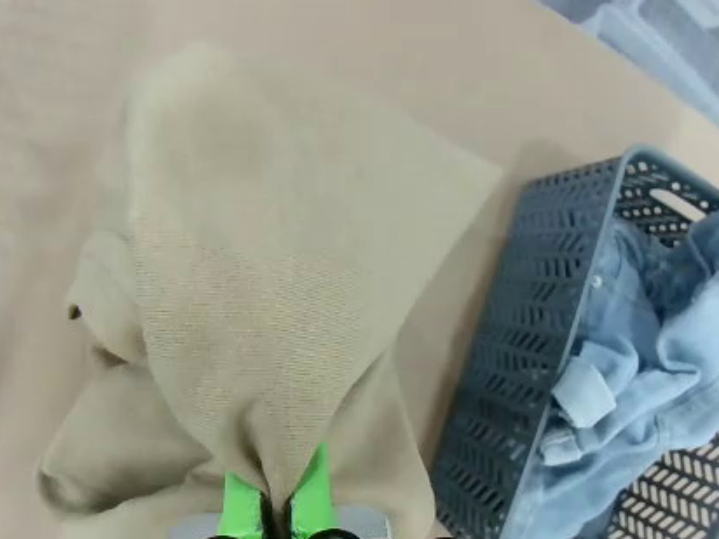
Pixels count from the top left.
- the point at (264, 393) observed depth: 12.8 centimetres.
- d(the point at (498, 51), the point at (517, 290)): 19.0 centimetres.
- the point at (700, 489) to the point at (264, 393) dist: 46.8 centimetres.
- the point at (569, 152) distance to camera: 49.7 centimetres.
